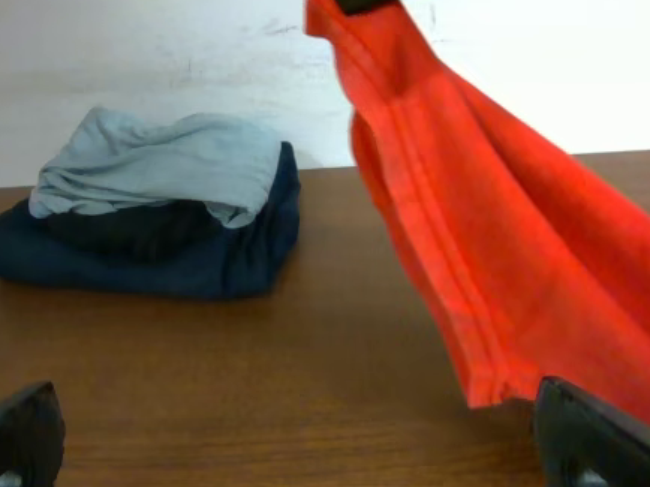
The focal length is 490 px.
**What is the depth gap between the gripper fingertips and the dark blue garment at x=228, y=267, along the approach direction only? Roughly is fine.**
Estimated 0.28 m.

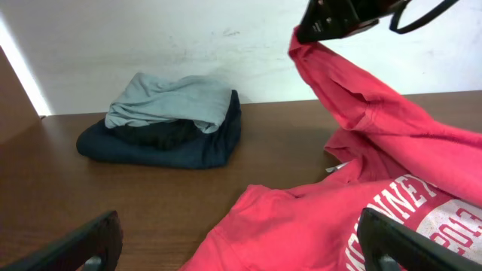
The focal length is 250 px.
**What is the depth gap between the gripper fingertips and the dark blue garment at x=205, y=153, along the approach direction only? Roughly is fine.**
Estimated 0.27 m.

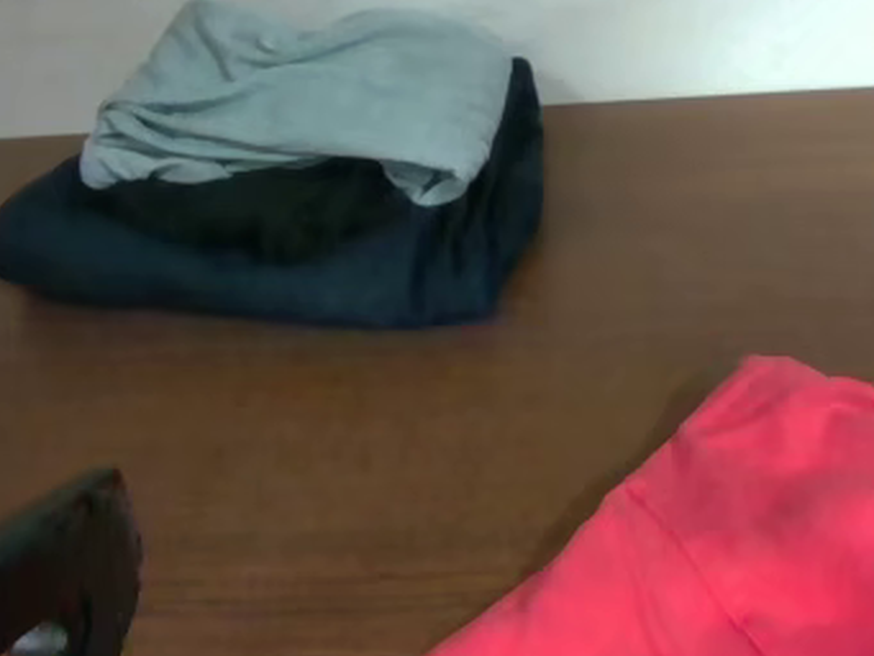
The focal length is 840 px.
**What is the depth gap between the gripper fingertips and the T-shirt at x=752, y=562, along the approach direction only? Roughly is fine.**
Estimated 0.12 m.

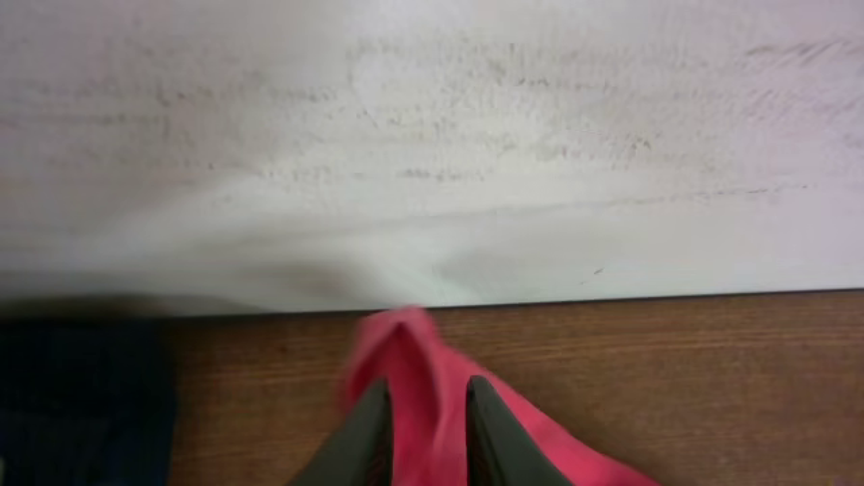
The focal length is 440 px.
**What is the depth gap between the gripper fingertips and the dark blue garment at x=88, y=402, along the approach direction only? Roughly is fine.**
Estimated 0.04 m.

